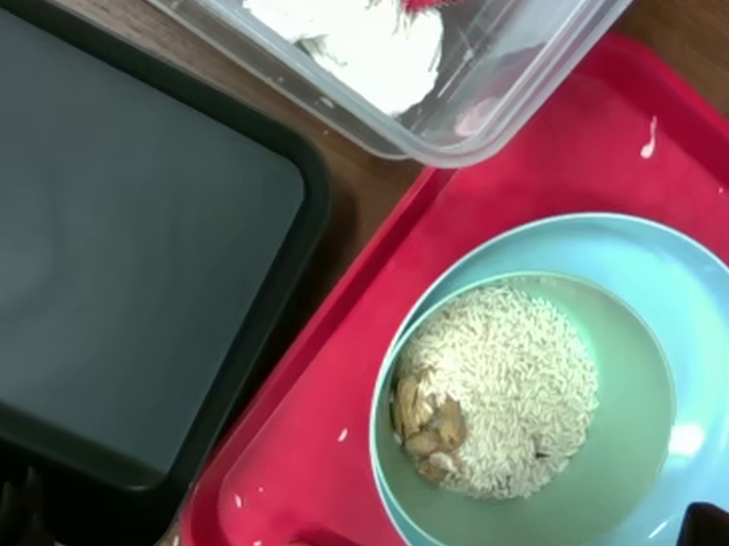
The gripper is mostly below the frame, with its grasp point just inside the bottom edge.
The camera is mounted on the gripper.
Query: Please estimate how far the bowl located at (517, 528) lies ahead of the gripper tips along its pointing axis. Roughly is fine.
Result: roughly 6 in
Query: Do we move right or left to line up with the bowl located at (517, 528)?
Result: right
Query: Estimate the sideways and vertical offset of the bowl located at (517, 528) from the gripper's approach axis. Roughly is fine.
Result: right: 3 in / down: 5 in
